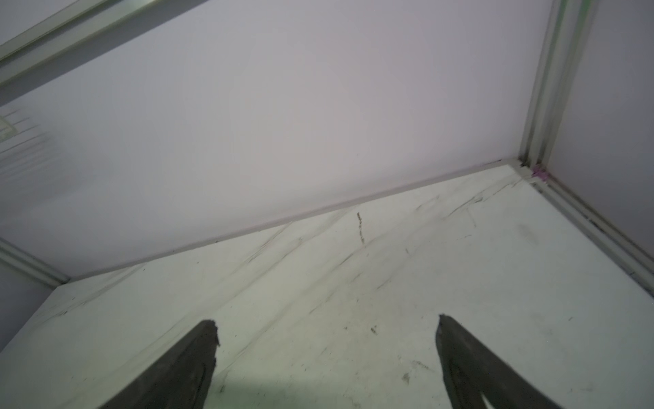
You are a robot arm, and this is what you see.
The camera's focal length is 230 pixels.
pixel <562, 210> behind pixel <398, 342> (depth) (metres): 0.046
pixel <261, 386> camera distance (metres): 0.288
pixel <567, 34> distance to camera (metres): 0.304
